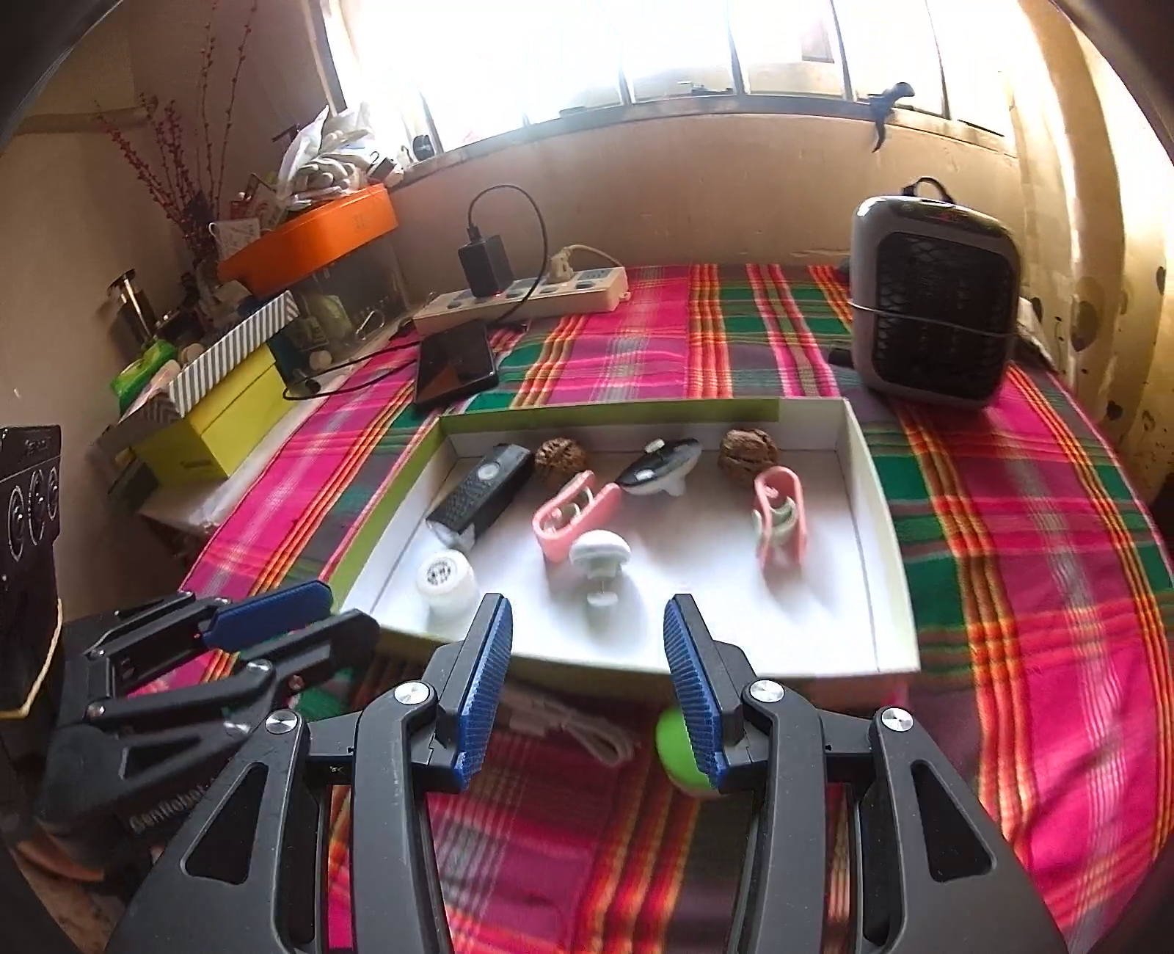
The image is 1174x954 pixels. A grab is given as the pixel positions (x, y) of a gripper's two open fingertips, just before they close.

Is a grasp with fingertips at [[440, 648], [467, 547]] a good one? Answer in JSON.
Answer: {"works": false, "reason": "blocked"}

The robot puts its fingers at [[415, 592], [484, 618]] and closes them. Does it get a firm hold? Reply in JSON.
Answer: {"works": true}

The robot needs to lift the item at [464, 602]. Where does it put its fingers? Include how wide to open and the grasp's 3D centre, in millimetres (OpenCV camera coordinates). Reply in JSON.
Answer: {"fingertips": [[409, 585], [506, 605]], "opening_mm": 59, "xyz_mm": [-63, 50, 210]}

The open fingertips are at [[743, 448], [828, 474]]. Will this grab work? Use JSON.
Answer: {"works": false, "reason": "slips"}

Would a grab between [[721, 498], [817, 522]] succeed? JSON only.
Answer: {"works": true}

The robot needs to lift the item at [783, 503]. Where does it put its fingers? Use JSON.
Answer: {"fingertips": [[723, 516], [815, 492]]}

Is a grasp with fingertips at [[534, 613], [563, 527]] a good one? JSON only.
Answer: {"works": false, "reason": "misses"}

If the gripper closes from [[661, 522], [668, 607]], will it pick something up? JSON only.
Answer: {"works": false, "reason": "misses"}

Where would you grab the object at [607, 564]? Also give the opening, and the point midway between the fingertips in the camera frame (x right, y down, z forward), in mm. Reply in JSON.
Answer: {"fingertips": [[578, 625], [622, 524]], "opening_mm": 57, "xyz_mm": [8, 35, 201]}

